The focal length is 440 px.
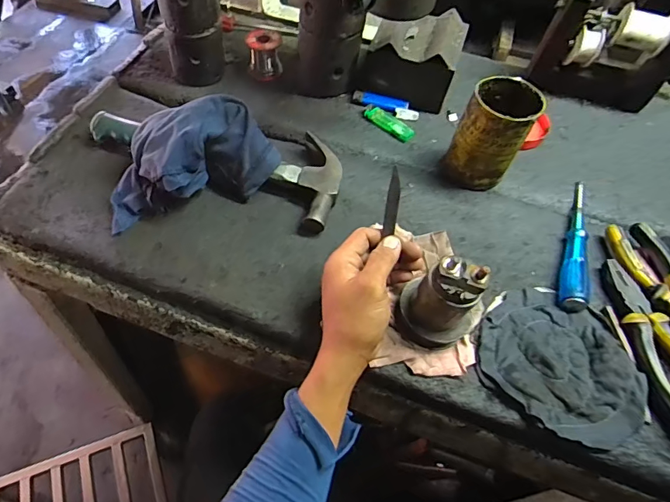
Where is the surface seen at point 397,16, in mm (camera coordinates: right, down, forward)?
(68, -261, 502)

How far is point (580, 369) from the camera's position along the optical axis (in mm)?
454

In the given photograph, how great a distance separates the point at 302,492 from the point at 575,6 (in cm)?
67.8

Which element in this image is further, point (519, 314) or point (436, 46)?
point (436, 46)

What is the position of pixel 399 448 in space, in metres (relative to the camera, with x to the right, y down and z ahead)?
(0.110, 0.346, 0.790)

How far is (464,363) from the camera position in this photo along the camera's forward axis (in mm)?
448

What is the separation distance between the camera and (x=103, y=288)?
19.15 inches

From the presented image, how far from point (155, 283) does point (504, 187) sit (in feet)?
1.475

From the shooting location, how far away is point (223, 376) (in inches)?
31.51

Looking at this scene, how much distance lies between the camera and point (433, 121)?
0.658m

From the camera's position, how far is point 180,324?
0.484 meters

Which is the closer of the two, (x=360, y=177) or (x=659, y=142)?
(x=360, y=177)

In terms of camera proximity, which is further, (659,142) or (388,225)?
(659,142)

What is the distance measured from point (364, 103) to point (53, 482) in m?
0.972

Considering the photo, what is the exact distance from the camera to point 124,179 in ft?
1.726

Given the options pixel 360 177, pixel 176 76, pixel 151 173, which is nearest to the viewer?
pixel 151 173

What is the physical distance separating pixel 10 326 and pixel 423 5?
4.820 ft

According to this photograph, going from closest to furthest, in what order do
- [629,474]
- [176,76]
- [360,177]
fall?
1. [629,474]
2. [360,177]
3. [176,76]

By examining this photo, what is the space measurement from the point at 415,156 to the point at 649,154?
13.13 inches

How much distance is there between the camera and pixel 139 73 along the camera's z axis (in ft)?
2.161

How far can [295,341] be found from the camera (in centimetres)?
45.2

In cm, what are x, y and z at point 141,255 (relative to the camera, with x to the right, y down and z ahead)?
(-22.4, 0.5, 49.1)

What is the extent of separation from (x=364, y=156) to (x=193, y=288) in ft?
0.962
